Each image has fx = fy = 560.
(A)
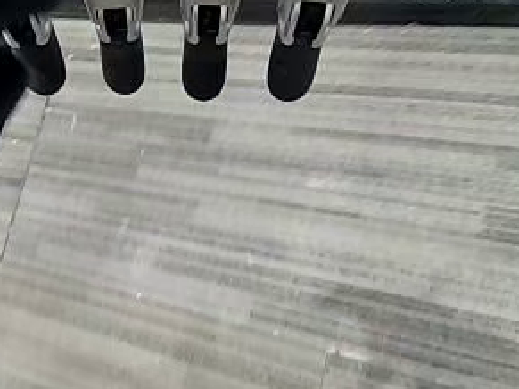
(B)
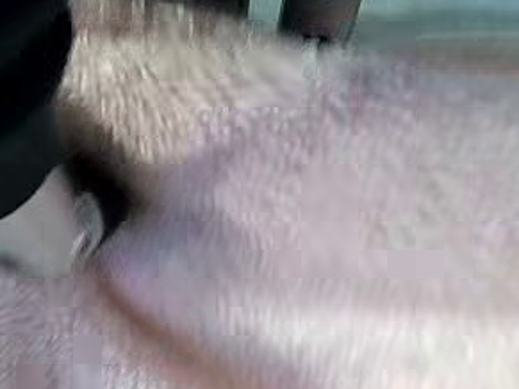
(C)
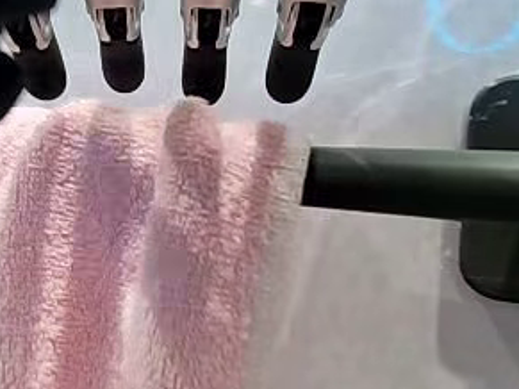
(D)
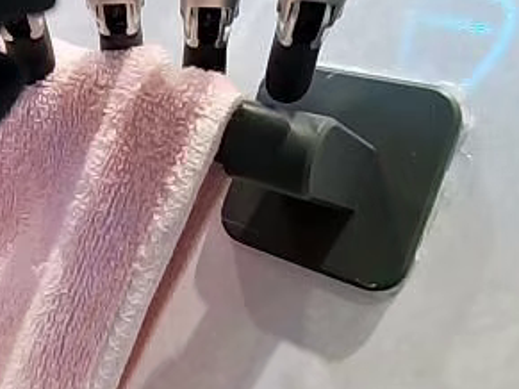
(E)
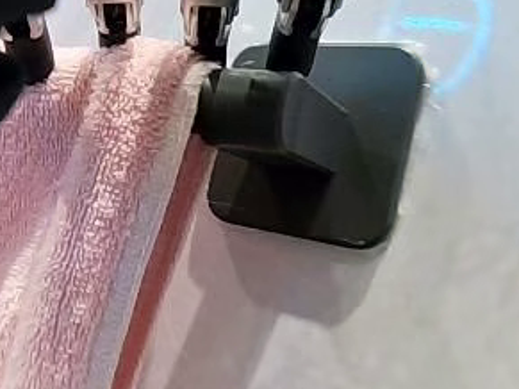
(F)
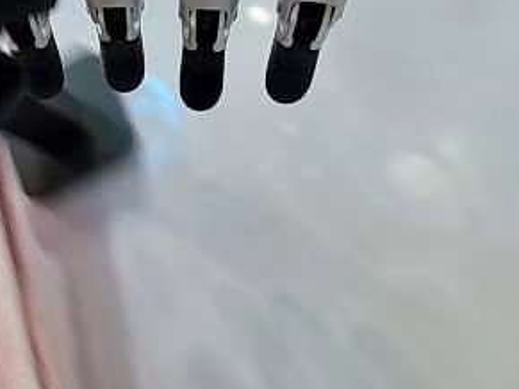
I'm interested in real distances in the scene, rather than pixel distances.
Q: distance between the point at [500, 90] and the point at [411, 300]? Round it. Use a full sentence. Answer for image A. The estimated distance from the point at [411, 300] to the point at [500, 90] is 0.25 m.
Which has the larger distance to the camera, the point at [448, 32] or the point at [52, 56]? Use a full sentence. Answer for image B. As for the point at [448, 32] and the point at [52, 56], the farther away is the point at [448, 32].
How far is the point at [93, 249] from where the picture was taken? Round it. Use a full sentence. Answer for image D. The depth of the point at [93, 249] is 0.14 m.
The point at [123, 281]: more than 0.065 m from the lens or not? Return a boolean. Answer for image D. True
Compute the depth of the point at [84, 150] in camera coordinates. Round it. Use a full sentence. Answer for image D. From where the picture was taken, the point at [84, 150] is about 0.15 m away.
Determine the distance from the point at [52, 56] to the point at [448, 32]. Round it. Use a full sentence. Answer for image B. The segment joining the point at [52, 56] and the point at [448, 32] has a length of 0.14 m.
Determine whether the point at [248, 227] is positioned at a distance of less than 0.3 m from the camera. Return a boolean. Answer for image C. True
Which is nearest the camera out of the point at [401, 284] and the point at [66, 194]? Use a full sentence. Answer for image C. Between the point at [401, 284] and the point at [66, 194], the one that comes first in depth is the point at [66, 194].
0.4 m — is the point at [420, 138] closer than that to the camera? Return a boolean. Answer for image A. False
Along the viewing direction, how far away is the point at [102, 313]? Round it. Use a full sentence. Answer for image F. The camera's distance to the point at [102, 313] comes out to 0.29 m.
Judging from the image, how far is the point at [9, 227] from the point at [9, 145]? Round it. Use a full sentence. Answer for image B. The actual distance between the point at [9, 227] and the point at [9, 145] is close to 0.03 m.
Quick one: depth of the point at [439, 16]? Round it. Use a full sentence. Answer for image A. From where the picture was taken, the point at [439, 16] is about 0.68 m away.
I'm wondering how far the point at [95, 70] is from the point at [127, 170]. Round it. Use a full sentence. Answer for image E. The point at [127, 170] and the point at [95, 70] are 0.03 m apart.
